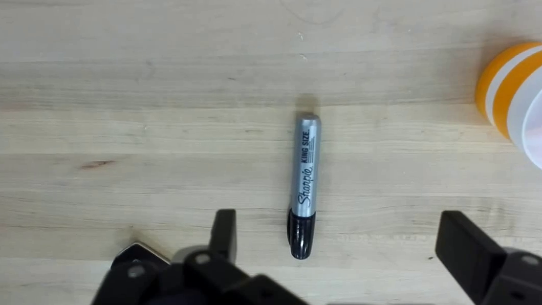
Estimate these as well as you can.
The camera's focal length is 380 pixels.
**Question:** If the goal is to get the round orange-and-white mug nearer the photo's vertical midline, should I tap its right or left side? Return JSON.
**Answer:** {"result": "right"}

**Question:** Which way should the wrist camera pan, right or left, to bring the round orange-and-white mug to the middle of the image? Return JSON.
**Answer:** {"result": "right"}

